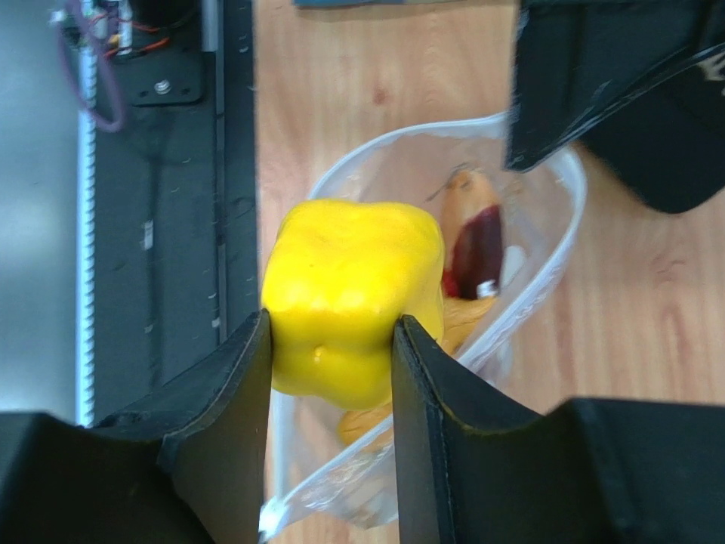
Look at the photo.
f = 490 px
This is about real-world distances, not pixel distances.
The estimated distance from point 366,335 to point 419,215 is 0.050 m.
Between point 325,134 and point 614,44, the one that comes first in depth is point 614,44.
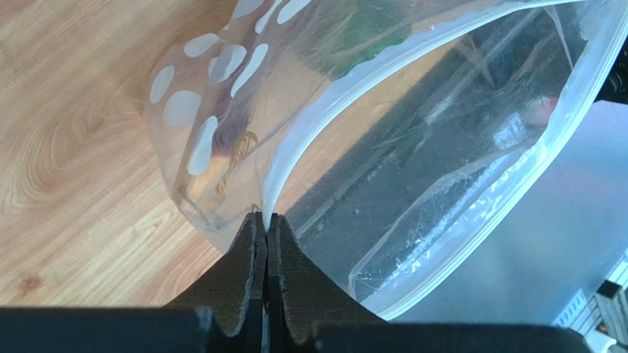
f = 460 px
The estimated distance from point 148,169 to point 121,37 is 0.101 m.
Between point 490,272 and point 137,28, the one that comes first in depth is point 137,28.
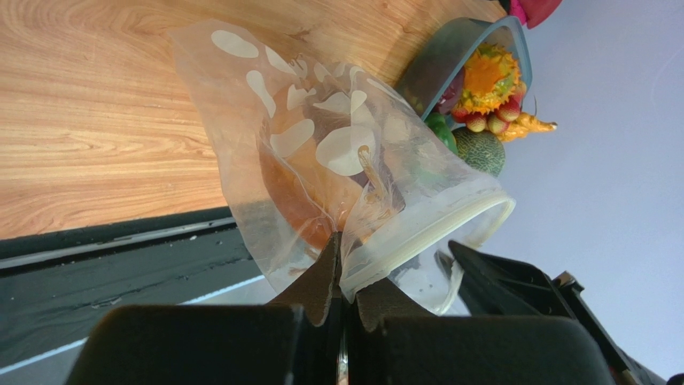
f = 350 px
The estimated distance from point 195,197 to point 165,89 is 0.127 m.
Between point 634,117 and point 165,89, the one that comes first in depth is point 165,89.
